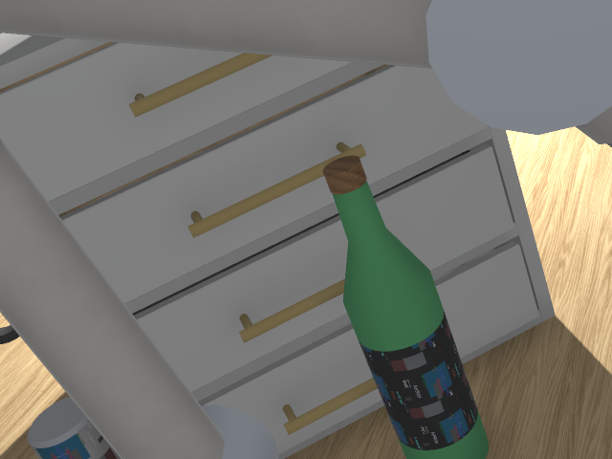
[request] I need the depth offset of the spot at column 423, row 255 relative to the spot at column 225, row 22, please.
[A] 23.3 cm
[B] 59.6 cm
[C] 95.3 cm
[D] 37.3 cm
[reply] [D] 37.3 cm
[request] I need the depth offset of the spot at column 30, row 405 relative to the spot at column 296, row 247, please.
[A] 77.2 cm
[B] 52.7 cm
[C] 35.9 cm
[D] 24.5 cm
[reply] [C] 35.9 cm
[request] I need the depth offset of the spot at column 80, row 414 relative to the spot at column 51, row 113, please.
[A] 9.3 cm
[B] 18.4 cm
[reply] [B] 18.4 cm
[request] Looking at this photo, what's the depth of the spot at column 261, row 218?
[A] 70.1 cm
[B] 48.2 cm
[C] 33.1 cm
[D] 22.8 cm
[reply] [A] 70.1 cm
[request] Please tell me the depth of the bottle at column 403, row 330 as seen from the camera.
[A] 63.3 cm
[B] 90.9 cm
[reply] [A] 63.3 cm
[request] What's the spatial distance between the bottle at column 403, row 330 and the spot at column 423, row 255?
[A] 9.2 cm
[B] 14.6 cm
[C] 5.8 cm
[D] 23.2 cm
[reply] [B] 14.6 cm
